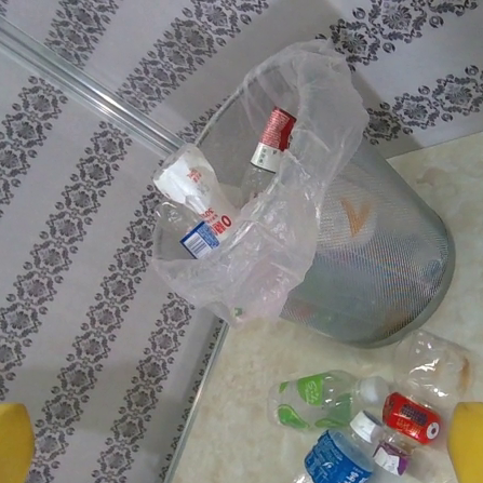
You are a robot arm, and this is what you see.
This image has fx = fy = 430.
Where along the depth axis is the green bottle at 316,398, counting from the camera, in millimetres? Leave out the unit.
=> 505
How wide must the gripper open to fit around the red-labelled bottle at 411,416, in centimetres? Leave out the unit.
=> 3.6
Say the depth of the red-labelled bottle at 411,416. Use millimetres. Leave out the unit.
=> 410
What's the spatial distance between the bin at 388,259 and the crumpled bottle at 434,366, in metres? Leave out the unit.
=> 0.134
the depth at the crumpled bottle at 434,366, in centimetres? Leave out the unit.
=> 46.6
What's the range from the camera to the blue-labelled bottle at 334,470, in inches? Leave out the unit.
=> 17.3
